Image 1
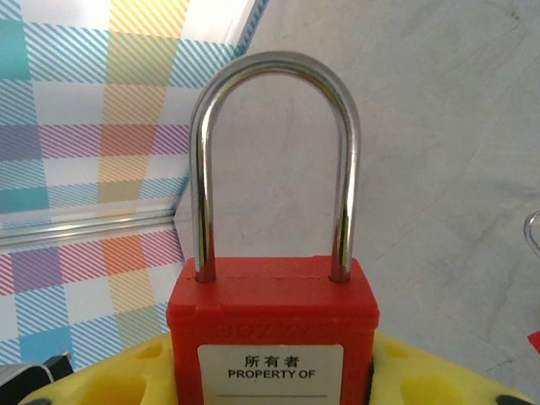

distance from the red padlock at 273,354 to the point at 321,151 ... 0.342 meters
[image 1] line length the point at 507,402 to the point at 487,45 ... 0.246 meters
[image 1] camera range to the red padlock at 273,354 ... 0.069 meters
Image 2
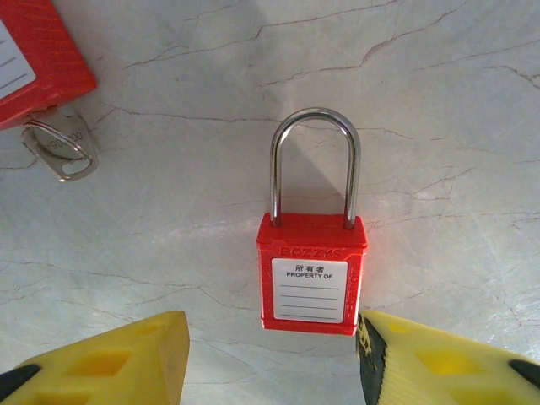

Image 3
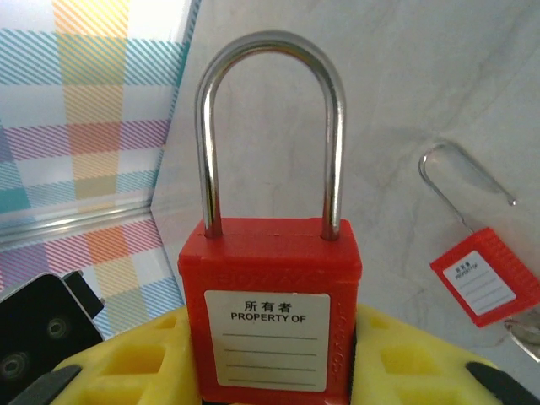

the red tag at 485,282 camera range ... 0.186 meters
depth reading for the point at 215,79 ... 0.063 meters
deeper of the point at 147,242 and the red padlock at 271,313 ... the point at 147,242
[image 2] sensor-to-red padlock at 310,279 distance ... 0.122 meters
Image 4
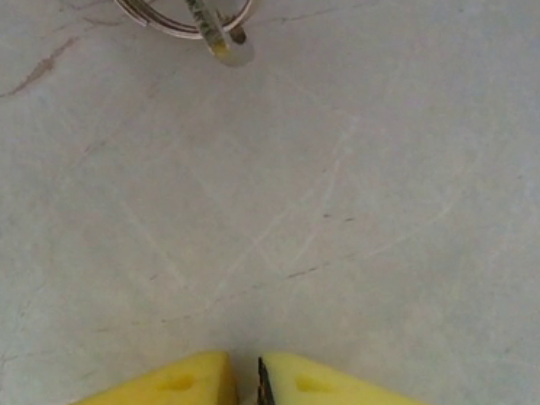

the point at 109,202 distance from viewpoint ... 0.088 meters
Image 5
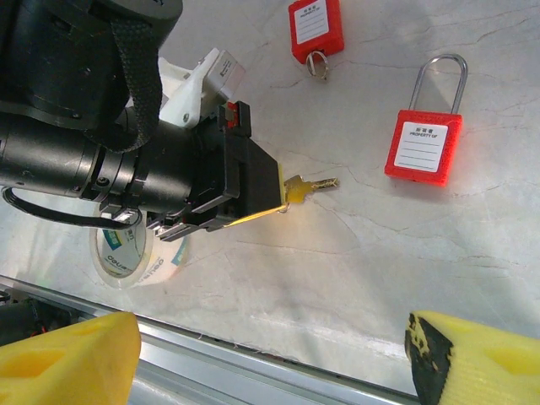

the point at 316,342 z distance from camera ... 0.264 meters
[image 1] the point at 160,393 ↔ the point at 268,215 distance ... 0.444 meters
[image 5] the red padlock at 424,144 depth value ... 0.214 meters
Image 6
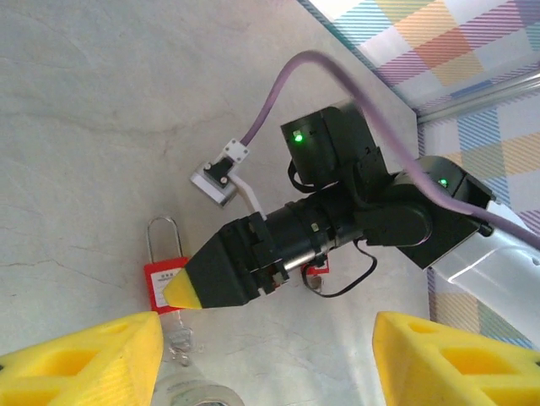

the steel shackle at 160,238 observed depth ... 0.324 meters
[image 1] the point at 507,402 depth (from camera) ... 0.060 meters
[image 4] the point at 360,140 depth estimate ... 0.088 meters
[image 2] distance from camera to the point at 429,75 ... 0.105 meters
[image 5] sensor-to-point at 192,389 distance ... 0.323 meters
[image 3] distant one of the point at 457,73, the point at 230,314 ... the point at 457,73
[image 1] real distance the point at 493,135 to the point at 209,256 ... 0.237 meters
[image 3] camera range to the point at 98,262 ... 0.812 meters
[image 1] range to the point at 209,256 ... 0.075 meters
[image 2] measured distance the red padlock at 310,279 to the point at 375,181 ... 0.043 meters
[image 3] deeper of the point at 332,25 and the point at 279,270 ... the point at 332,25
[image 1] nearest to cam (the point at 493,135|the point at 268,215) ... the point at 493,135
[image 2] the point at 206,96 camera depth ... 0.117 meters
